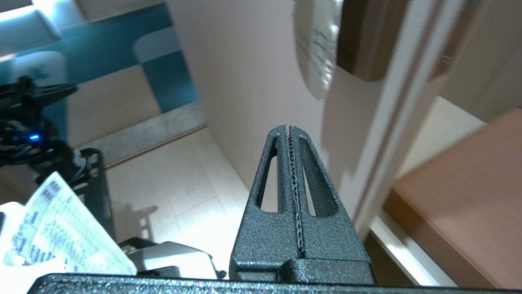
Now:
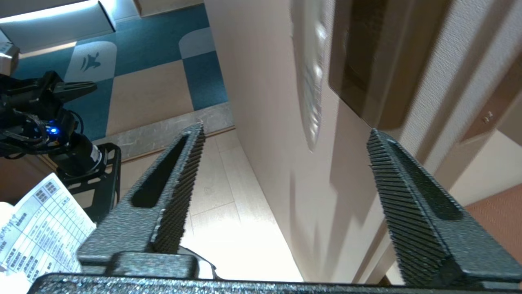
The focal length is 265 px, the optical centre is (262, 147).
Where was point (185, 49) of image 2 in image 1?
[142, 52]
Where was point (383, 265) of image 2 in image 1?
[373, 210]
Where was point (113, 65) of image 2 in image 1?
[64, 75]
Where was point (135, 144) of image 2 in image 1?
[104, 154]
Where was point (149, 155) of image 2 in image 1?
[122, 163]
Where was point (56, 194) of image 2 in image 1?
[60, 192]
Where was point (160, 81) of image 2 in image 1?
[120, 87]
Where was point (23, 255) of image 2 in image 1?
[43, 251]
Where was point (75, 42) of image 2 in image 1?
[13, 54]
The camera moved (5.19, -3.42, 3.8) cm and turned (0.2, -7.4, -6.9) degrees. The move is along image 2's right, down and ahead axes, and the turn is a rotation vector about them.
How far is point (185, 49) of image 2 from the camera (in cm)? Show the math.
Same point in image 1: (142, 52)
Lens distortion: small
Corrected for the turn = (142, 52) rotated by (-0.2, 7.4, 6.9) degrees = (193, 46)
Shift in x = 193 − 185 = 8 px, too small to triangulate
Depth by eye ≈ 230.1 cm
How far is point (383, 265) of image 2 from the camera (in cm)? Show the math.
Same point in image 1: (373, 210)
Lens distortion: small
Corrected for the turn = (373, 210) rotated by (-0.2, 7.4, 6.9) degrees = (407, 231)
Shift in y = 231 − 265 = -34 px
Pixels from centre = 231 − 147 = 84 px
Depth = (focal length × move down − pixels from centre × move ahead) / shift = (265 × (-3.42) − 84 × 3.8) / (-34) = (-906.3 − 319.2) / (-34) = -1225.5 / (-34) = 36.0 cm
